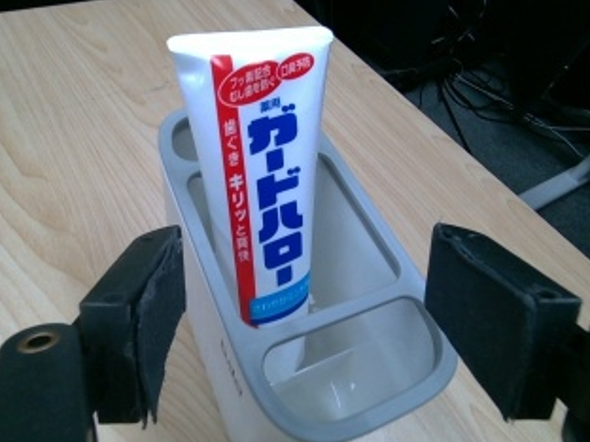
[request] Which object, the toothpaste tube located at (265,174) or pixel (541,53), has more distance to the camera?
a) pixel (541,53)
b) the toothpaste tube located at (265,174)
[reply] a
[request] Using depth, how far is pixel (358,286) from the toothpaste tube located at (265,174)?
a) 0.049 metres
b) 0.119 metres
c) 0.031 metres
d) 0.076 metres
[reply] d
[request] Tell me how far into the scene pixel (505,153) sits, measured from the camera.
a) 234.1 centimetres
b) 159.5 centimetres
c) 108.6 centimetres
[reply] b
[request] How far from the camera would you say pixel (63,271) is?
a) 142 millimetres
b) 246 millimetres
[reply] b
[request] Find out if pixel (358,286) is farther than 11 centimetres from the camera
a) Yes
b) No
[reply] a
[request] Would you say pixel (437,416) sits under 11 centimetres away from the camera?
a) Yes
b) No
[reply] b
